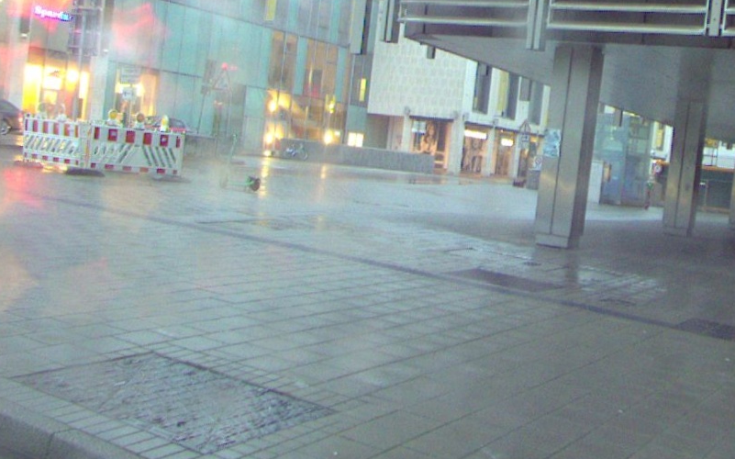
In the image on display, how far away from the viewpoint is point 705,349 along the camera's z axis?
7416mm

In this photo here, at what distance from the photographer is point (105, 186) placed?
20.2 meters

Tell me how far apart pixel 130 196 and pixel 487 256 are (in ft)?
34.6

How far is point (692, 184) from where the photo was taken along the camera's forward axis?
790 inches

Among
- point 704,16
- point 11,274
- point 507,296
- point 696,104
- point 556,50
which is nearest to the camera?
point 11,274

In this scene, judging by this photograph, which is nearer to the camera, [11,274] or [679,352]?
[679,352]

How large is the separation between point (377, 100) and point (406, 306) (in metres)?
72.4

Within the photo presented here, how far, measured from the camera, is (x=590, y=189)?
560 inches

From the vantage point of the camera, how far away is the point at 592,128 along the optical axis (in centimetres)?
1405

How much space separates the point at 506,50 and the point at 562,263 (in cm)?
428

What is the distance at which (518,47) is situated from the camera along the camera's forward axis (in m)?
14.8

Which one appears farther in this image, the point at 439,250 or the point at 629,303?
the point at 439,250

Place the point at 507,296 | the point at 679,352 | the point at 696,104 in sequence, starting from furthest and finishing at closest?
1. the point at 696,104
2. the point at 507,296
3. the point at 679,352

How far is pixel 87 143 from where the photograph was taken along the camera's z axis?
71.9 ft

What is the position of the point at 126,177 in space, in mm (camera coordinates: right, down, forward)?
(-5251, -1124, 20544)

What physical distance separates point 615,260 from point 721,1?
4.04 metres

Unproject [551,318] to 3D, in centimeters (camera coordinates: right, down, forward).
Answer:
(171, 78, 822)

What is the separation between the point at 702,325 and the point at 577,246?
5696 mm

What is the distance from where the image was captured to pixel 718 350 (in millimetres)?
7610

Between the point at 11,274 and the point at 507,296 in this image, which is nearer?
the point at 11,274

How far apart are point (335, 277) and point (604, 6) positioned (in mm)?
5648

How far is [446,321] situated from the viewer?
7547 millimetres

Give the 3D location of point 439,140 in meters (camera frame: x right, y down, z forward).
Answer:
(6.54, -7.48, 79.23)
